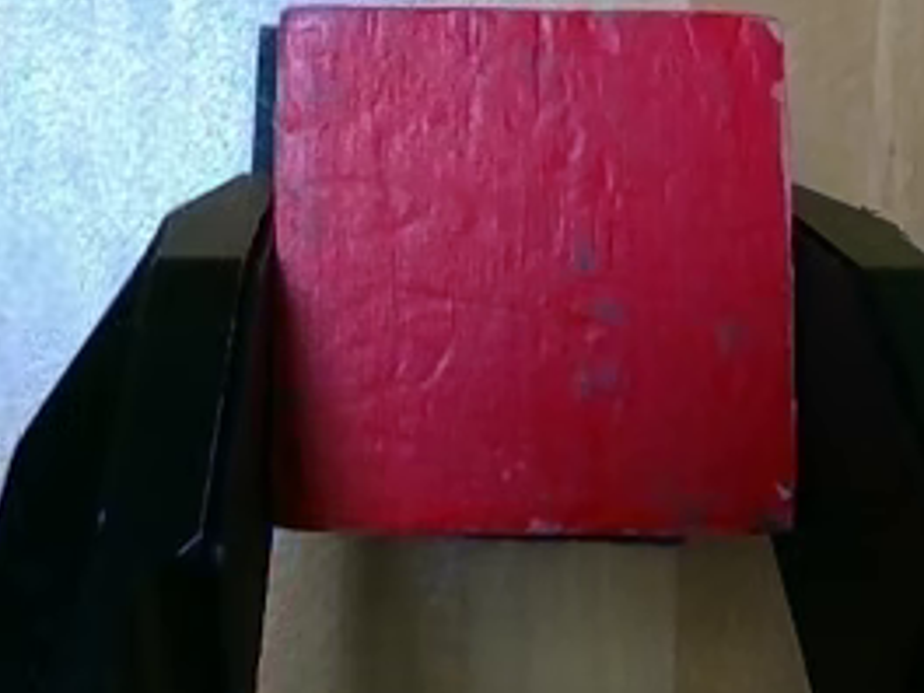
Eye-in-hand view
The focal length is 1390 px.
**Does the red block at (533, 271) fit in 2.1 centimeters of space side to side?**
no

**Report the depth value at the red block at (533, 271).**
I'd say 11.0 centimeters.

